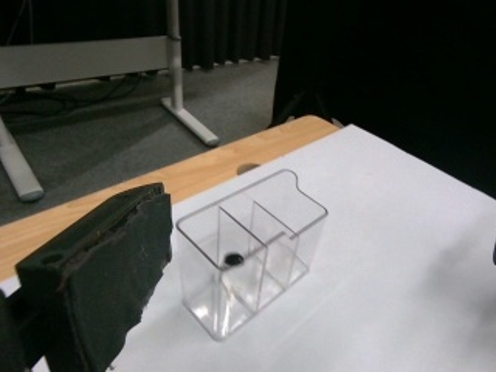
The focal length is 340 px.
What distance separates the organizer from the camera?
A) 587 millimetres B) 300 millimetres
B)
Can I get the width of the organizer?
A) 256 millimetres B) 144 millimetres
B)
